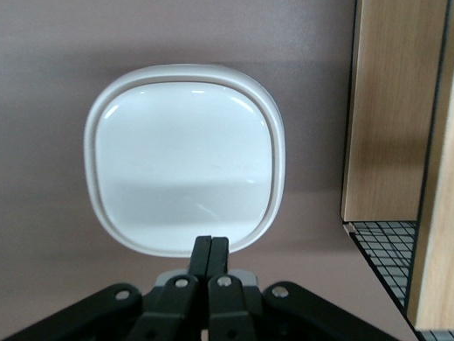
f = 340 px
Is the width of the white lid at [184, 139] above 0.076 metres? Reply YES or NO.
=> YES.
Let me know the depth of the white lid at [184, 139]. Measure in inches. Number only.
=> 8.6
